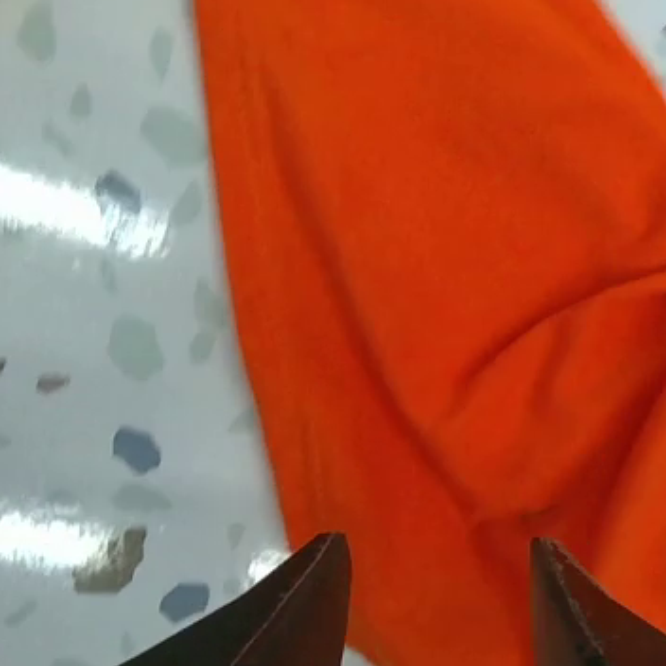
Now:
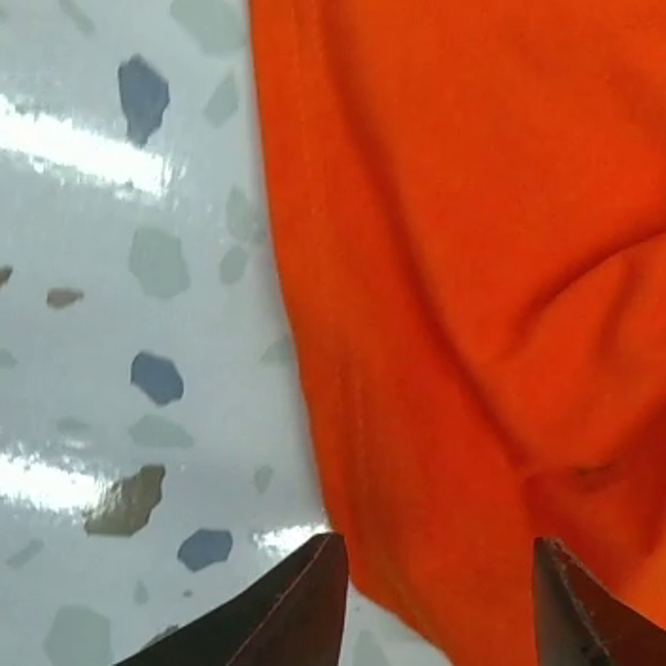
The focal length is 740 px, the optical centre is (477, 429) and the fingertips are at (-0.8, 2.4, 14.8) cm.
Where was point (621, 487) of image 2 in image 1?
[559, 528]
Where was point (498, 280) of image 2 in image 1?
[440, 347]
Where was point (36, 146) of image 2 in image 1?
[26, 254]
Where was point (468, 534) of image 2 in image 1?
[423, 578]
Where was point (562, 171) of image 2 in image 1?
[493, 248]
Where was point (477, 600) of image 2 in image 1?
[432, 638]
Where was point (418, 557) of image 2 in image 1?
[379, 601]
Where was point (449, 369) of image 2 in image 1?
[399, 429]
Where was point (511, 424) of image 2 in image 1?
[458, 477]
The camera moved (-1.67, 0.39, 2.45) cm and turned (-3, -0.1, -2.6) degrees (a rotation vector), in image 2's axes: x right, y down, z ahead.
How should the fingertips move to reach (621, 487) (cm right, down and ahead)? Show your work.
In image 1: (559, 528)
Lens distortion: small
Without the rotation = (559, 528) rotated by (3, 0.1, 2.6) degrees = (556, 492)
Shift in x = 556 − 621 = -65 px
Pixels from centre = 556 − 477 = 79 px
Depth = (focal length × move right − pixels from centre × move ahead) ÷ shift = (740 × (-1.67) − 79 × 2.45) ÷ (-65) = (-1235.8 − 193.55) ÷ (-65) = -1429.35 ÷ (-65) = 22.0 cm
Right of the camera = (x − centre x) × depth ÷ focal length = (621 − 477) × 22.0 ÷ 740 = 4.3 cm
Down from the camera = (y − centre y) × depth ÷ focal length = (487 − 429) × 22.0 ÷ 740 = 1.7 cm
Offset = (right, down, depth) − fingertips = (4.3, 1.7, 22.0) − (-0.8, 2.4, 14.8) = (5.1, -0.7, 7.2) cm
Between the fingers? no
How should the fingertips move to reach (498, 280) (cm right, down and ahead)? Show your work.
In image 1: (440, 347)
Lens distortion: small
Without the rotation = (440, 347) rotated by (3, 0.1, 2.6) degrees = (446, 306)
Shift in x = 446 − 498 = -52 px
Pixels from centre = 446 − 477 = -31 px
Depth = (focal length × move right − pixels from centre × move ahead) ÷ shift = (740 × (-1.67) − (-31) × 2.45) ÷ (-52) = (-1235.8 − (-75.95)) ÷ (-52) = -1159.85 ÷ (-52) = 22.3 cm
Right of the camera = (x − centre x) × depth ÷ focal length = (498 − 477) × 22.3 ÷ 740 = 0.6 cm
Down from the camera = (y − centre y) × depth ÷ focal length = (280 − 429) × 22.3 ÷ 740 = -4.5 cm
Offset = (right, down, depth) − fingertips = (0.6, -4.5, 22.3) − (-0.8, 2.4, 14.8) = (1.4, -6.9, 7.5) cm
Between the fingers? no
